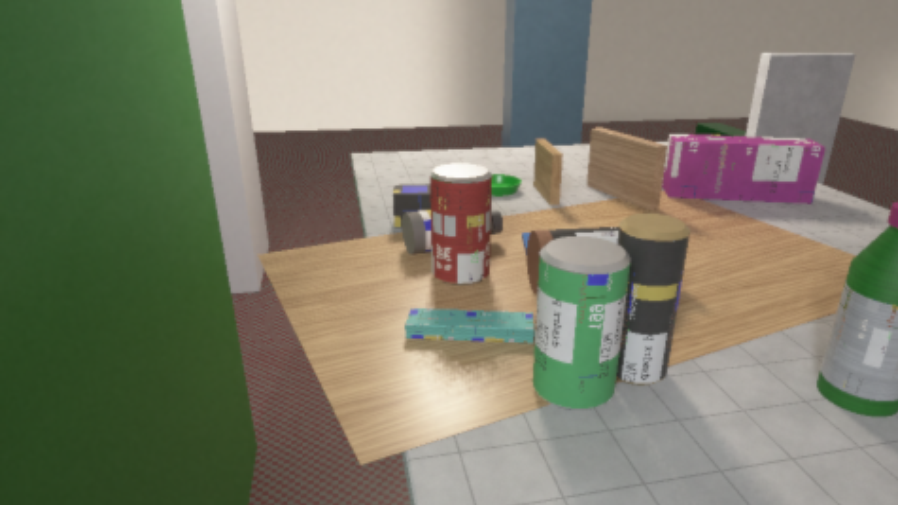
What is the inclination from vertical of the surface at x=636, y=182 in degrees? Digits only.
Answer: 0
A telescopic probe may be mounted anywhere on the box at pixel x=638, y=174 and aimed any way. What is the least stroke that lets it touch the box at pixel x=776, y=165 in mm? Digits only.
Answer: 56
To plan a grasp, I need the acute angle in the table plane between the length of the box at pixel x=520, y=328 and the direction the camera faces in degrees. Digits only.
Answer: 84
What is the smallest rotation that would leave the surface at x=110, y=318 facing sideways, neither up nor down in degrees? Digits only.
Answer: 0
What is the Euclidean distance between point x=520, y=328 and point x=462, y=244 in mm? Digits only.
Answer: 135
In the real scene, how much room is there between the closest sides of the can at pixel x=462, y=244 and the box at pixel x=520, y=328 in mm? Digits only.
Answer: 81
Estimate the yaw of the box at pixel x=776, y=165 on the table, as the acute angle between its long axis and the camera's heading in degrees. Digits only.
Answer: 81
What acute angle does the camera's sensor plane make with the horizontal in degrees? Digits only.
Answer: 68
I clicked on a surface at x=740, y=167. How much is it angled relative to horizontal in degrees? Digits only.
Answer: 90
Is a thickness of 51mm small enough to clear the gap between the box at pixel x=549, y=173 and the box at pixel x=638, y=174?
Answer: yes
